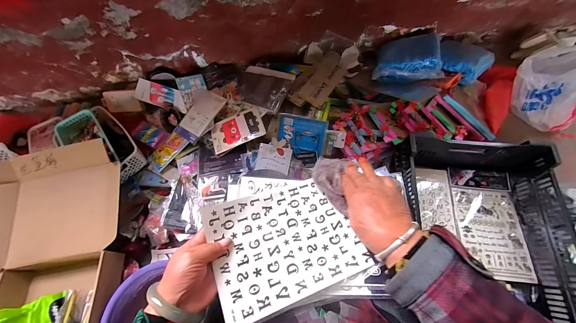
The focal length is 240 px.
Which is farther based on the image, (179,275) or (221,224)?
(221,224)

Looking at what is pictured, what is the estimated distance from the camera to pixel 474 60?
890mm

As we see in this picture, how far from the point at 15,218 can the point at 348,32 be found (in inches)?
50.14

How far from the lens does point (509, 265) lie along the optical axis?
713 millimetres

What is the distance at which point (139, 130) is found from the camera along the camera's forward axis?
0.928 meters

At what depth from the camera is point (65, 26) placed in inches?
28.62

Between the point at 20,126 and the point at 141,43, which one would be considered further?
the point at 20,126

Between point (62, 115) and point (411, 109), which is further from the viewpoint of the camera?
point (62, 115)

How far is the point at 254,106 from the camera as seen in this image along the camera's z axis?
0.861 m

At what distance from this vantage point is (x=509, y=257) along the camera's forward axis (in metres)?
0.722

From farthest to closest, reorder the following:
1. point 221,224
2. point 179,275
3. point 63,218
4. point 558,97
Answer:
point 558,97
point 63,218
point 221,224
point 179,275

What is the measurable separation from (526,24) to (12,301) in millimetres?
2115

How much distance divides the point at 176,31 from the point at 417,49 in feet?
2.825

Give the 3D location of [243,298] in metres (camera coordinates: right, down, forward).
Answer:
(-0.057, 0.177, 0.316)

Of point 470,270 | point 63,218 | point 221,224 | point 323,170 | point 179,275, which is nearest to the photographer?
point 470,270

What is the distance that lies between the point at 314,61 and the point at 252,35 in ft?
0.830

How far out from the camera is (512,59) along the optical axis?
107.8cm

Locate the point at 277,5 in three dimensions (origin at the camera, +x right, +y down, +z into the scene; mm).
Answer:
(-33, -499, 782)

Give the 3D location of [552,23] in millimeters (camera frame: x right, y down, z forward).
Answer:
(1154, -601, 1065)

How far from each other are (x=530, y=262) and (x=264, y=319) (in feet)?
2.775

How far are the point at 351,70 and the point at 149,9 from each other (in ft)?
2.370

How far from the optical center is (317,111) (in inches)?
32.48

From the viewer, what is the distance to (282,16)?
0.820 meters
